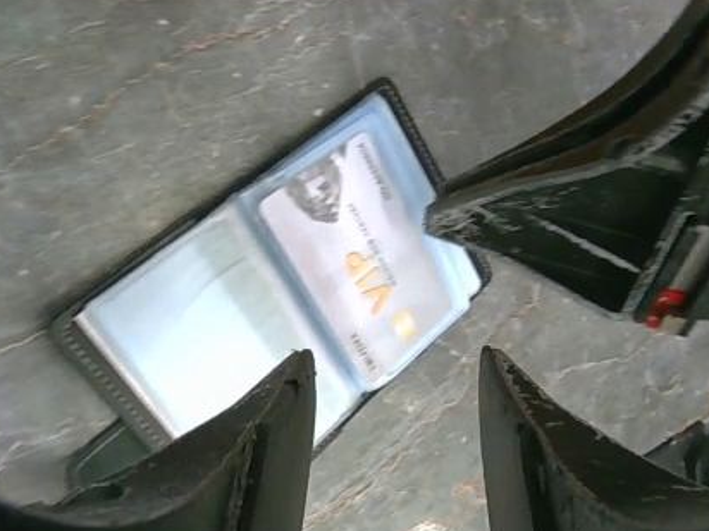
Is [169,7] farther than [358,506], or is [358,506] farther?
[358,506]

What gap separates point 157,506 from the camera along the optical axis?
0.069 m

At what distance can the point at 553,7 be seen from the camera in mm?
325

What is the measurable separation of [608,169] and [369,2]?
4.87 inches

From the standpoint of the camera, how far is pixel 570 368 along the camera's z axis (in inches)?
13.73

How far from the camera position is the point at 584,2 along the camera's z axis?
1.108ft

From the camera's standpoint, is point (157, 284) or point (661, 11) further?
point (661, 11)

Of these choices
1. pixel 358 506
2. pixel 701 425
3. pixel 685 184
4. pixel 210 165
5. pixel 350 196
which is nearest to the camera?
pixel 685 184

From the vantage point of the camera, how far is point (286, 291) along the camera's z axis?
0.815 ft

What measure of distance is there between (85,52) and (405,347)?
15.8cm

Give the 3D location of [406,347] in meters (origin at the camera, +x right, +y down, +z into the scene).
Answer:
(0.022, 0.034, 0.279)

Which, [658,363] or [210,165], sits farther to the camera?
[658,363]

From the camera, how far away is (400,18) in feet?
0.911

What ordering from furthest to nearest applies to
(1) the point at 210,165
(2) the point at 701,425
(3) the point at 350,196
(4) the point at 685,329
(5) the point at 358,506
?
(2) the point at 701,425, (5) the point at 358,506, (3) the point at 350,196, (1) the point at 210,165, (4) the point at 685,329

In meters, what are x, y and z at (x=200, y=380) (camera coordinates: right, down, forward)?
(-0.053, 0.040, 0.236)

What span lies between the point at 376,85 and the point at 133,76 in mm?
94

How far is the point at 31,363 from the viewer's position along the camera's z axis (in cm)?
21.3

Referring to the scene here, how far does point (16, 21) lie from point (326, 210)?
113 millimetres

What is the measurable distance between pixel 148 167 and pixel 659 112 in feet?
0.529

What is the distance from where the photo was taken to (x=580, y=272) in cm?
24.0

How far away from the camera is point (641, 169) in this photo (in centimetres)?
20.4

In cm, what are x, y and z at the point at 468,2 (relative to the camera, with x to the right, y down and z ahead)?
(5.1, -11.6, 29.7)

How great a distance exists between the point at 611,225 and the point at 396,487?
0.147 m
